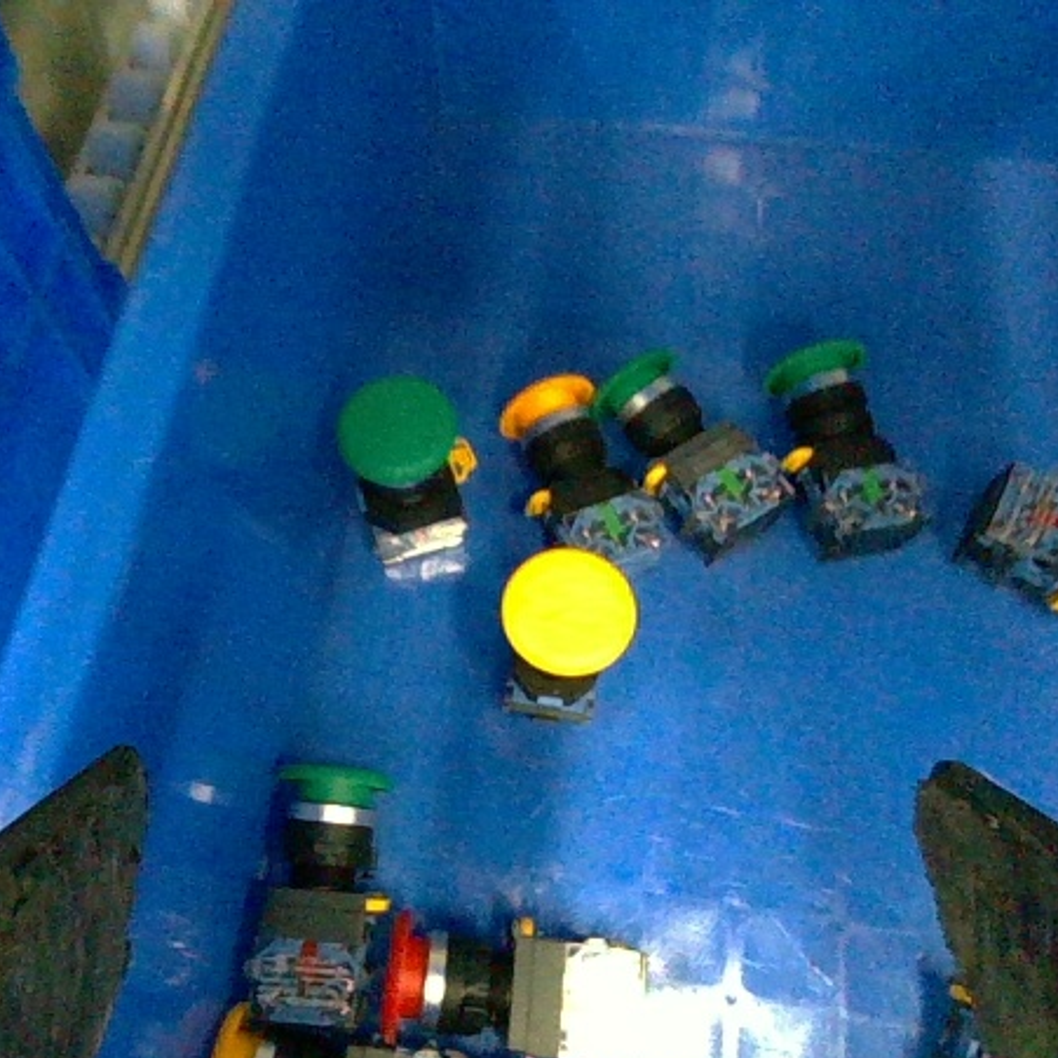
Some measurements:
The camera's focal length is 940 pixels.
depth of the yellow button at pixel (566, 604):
26.5 centimetres
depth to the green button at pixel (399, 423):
29.7 centimetres
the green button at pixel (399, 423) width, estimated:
3.7 centimetres
